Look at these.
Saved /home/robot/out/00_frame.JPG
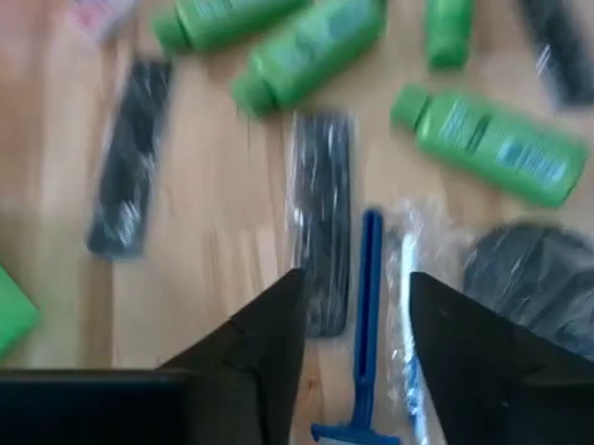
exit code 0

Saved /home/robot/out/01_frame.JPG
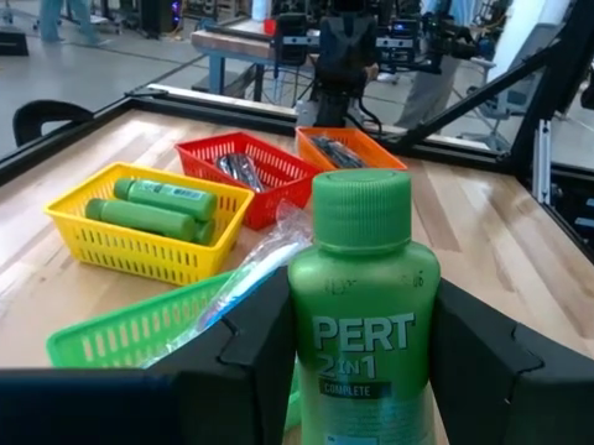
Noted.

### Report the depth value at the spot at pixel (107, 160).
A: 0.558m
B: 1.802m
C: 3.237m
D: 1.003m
A: 0.558m

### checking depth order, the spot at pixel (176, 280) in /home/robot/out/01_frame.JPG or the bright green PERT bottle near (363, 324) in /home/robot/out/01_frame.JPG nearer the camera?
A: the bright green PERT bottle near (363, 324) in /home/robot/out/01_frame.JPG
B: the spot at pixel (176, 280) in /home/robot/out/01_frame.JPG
A: the bright green PERT bottle near (363, 324) in /home/robot/out/01_frame.JPG

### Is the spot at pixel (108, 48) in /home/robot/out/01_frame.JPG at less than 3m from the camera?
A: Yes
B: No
B: No

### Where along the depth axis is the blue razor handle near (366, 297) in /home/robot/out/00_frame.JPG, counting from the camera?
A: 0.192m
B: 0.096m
A: 0.192m

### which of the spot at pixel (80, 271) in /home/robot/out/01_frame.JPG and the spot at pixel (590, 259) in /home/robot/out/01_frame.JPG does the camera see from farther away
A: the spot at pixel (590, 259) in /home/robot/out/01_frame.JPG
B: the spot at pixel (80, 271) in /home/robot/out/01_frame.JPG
A: the spot at pixel (590, 259) in /home/robot/out/01_frame.JPG

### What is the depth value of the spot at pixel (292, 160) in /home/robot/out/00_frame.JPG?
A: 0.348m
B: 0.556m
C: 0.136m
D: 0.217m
D: 0.217m

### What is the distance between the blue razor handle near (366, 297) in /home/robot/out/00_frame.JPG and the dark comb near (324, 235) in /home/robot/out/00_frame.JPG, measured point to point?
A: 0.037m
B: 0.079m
A: 0.037m

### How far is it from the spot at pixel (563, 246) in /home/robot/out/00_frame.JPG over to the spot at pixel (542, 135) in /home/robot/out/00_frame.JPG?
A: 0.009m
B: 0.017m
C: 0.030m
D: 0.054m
D: 0.054m

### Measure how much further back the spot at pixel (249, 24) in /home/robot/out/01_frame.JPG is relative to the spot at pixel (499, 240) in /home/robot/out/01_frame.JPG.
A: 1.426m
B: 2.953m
A: 1.426m

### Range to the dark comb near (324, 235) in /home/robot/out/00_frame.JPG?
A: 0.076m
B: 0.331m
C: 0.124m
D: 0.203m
D: 0.203m

